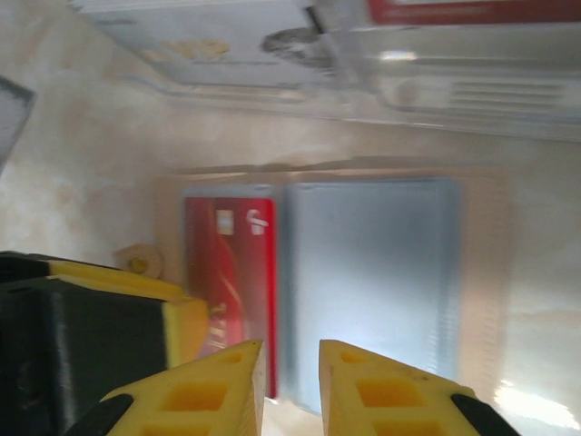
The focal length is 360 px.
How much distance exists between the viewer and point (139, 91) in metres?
0.186

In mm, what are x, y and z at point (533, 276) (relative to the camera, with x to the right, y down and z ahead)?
(83, 19, 120)

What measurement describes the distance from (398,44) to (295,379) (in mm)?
140

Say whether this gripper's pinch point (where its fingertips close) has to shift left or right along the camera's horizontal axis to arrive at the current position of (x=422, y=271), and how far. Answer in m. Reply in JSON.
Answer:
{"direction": "right", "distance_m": 0.047}

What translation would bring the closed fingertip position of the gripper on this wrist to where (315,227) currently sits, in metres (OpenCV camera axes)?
(0.009, -0.033, 0.051)

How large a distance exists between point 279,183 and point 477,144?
7.8cm

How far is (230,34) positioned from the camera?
0.114m

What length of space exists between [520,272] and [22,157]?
0.943 ft

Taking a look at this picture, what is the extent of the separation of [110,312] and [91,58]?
157mm

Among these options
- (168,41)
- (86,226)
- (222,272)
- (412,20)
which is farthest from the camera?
(86,226)

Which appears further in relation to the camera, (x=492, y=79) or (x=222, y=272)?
(x=222, y=272)

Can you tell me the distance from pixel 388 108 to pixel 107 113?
0.154m

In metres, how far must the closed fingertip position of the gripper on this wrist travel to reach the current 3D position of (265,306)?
0.062

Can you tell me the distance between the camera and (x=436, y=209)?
0.408 ft

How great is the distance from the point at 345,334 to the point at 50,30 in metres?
0.239

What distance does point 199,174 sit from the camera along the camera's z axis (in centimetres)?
17.5

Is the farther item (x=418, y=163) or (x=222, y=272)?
(x=222, y=272)

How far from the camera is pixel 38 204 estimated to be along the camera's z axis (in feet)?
0.762

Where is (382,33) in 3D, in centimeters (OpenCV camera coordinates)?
(3.3, -6.7, 12.6)

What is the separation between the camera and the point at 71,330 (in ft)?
0.347

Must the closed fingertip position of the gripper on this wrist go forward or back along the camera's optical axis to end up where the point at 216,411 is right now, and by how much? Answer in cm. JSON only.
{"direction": "back", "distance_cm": 3.4}

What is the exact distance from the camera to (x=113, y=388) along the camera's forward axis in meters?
0.115

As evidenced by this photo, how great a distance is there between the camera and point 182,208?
0.179m

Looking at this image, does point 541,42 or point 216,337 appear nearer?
point 541,42

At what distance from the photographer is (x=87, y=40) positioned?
198 millimetres

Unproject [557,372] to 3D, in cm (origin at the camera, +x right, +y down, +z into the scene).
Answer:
(9.1, 5.1, 12.0)

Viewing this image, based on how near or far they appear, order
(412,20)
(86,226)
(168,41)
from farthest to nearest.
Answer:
(86,226), (168,41), (412,20)
